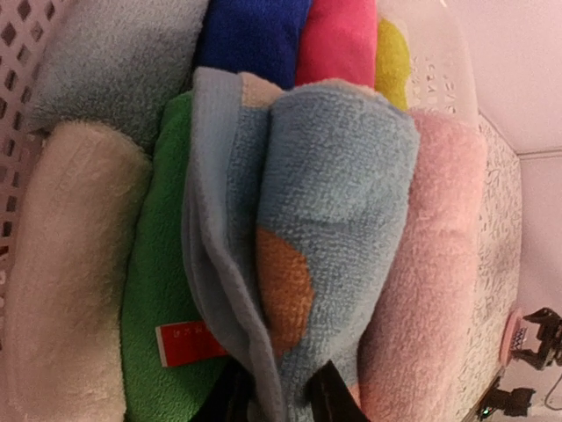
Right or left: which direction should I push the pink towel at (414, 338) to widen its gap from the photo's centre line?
right
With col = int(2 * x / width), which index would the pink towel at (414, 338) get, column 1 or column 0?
column 1
